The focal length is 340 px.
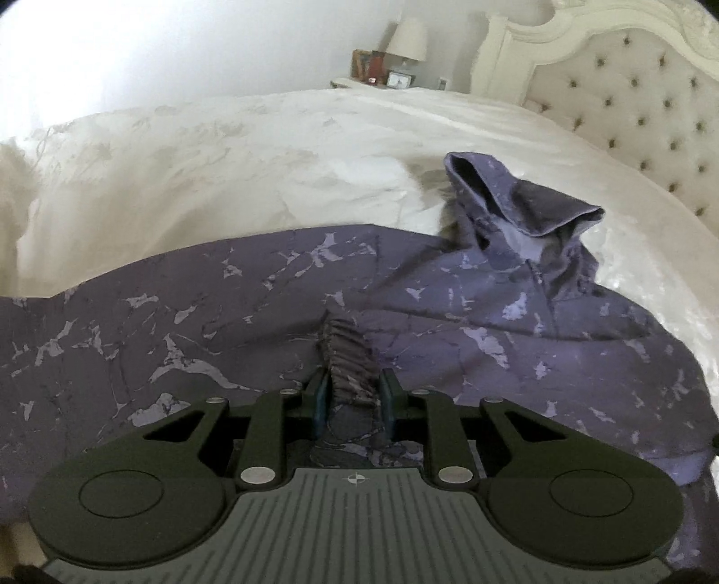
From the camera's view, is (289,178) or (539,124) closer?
(289,178)

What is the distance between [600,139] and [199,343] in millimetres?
1427

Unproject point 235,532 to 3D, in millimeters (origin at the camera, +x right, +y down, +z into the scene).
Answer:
(-21, 40, 44)

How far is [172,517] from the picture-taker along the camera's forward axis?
4.4cm

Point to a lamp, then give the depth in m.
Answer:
[406, 40], 1.238 m

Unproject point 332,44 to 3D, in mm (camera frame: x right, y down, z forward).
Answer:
(-111, -1171, 1181)

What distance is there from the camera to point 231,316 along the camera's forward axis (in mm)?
172

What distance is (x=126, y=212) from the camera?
0.805ft

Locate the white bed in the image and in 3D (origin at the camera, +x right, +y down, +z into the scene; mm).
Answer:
(224, 148), at (-164, -189, 357)

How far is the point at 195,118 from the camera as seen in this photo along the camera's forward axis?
0.403 meters

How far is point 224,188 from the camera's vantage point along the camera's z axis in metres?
0.300

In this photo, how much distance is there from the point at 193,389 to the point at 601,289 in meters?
0.402

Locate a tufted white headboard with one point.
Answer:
(629, 99)

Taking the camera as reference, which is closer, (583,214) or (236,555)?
(236,555)

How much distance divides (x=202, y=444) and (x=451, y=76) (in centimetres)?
180.9

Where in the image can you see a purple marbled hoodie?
[269, 309]

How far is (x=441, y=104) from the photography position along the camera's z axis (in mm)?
830

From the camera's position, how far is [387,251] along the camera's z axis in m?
0.265

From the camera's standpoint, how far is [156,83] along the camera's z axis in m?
0.819

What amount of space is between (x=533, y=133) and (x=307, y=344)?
1.017 metres

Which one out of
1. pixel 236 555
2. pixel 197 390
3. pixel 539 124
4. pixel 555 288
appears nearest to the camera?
pixel 236 555
